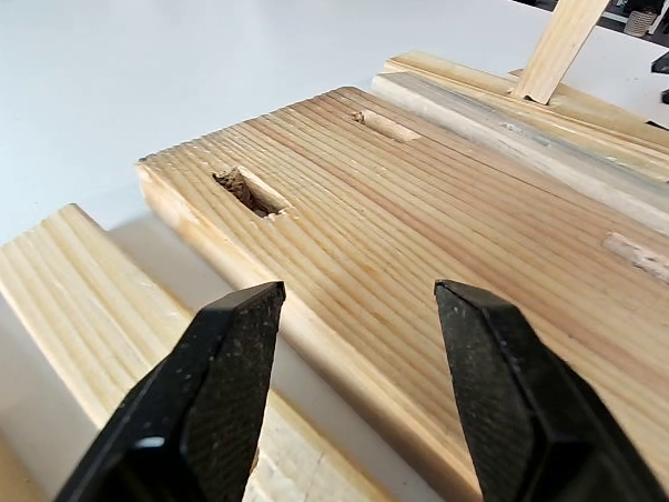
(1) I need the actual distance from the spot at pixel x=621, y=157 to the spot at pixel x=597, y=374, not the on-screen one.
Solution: 17 centimetres.
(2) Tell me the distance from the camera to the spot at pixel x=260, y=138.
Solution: 18 centimetres.
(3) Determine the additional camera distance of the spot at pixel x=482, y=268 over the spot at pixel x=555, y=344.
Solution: 2 centimetres.
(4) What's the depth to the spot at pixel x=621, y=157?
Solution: 20 centimetres.
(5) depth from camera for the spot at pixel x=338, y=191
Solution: 16 centimetres.
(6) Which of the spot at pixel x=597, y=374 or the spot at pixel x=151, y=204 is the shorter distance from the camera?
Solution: The spot at pixel x=597, y=374.
